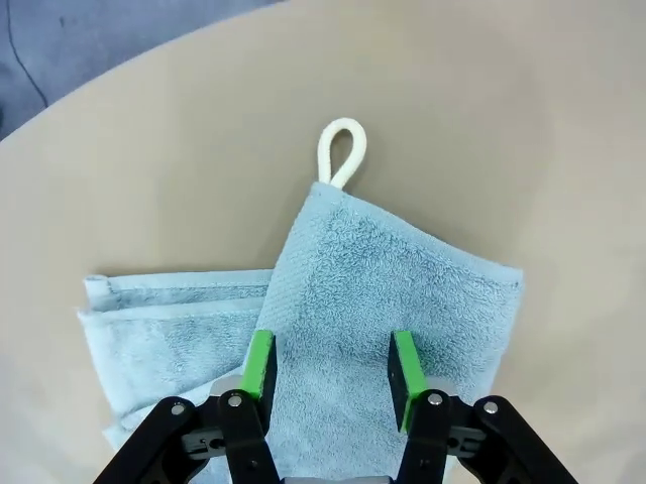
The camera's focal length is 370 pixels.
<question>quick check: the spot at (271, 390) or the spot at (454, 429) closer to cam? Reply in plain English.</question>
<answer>The spot at (454, 429) is closest.</answer>
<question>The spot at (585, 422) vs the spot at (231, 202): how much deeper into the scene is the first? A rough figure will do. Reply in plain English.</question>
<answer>By about 5 cm.</answer>
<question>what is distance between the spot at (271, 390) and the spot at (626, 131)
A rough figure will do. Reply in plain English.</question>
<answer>The distance is about 24 cm.</answer>
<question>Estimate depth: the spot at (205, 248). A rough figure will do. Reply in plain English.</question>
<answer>Approximately 17 cm.</answer>
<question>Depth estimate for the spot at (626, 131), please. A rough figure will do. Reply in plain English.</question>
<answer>Roughly 16 cm from the viewpoint.</answer>
